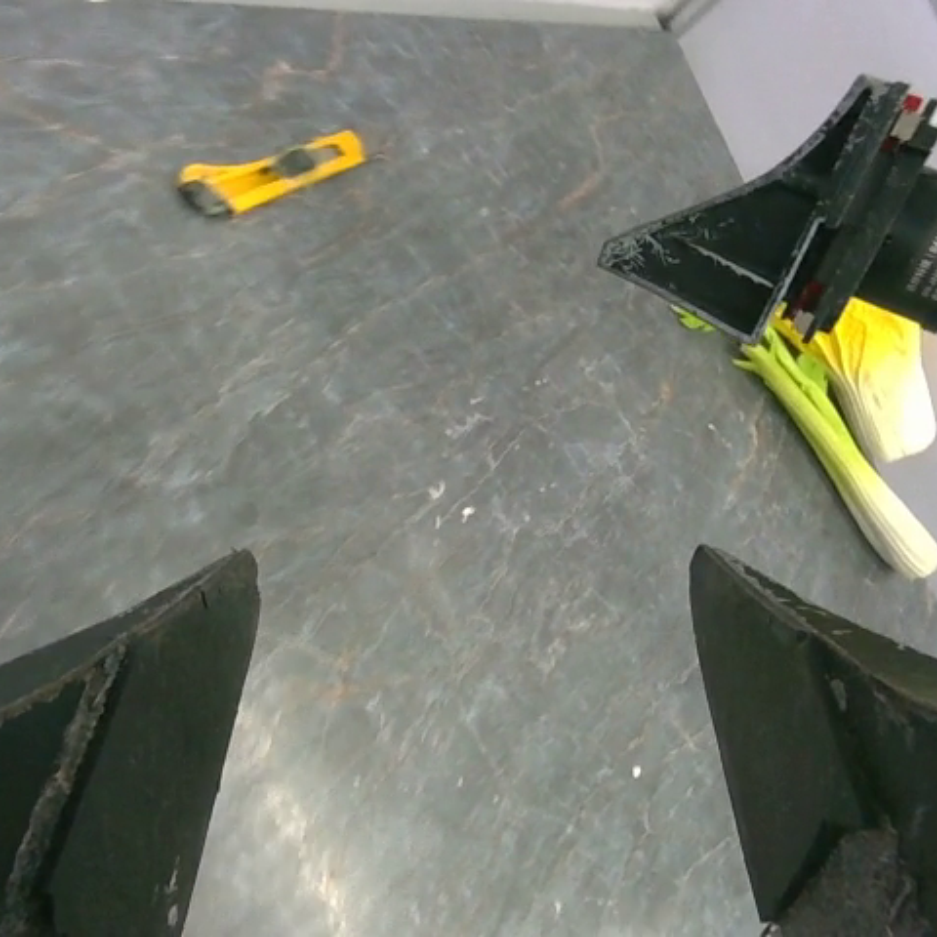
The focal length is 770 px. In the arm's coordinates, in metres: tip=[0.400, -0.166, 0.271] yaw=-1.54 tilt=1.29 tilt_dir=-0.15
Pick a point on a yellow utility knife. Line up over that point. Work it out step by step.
Yellow utility knife: pixel (217, 190)
Where the gripper would land: (172, 684)
Offset right in the picture: about -0.017 m (as if seen from straight overhead; perspective puts the point's pixel right of the landing spot)
Offset up in the picture: about 0.262 m
Picture right, in the arm's axes = (cos(yaw), sin(yaw)) = (cos(-1.54), sin(-1.54)) = (0.031, -1.000)
Picture up, in the arm's axes = (-sin(yaw), cos(yaw)) = (1.000, 0.031)
Move = offset right * picture right + offset up * picture up = -0.017 * (0.031, -1.000) + 0.262 * (1.000, 0.031) = (0.261, 0.025) m
New position = tip + move = (0.400, -0.166) + (0.261, 0.025) = (0.661, -0.141) m
Distance to move = sqrt(0.261^2 + 0.025^2) = 0.262 m
Lined up before moving (within 0.02 m)? 0.262 >= 0.02, so no
